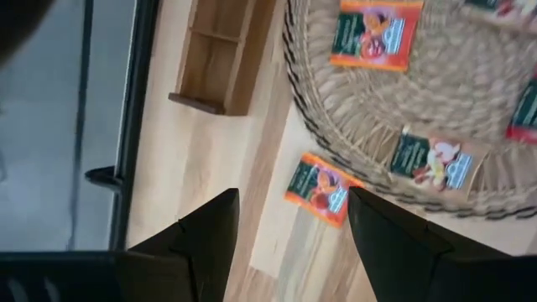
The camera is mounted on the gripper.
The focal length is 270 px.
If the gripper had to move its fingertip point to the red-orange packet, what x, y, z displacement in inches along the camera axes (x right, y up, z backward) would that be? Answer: (1.9, -0.9, -8.3)
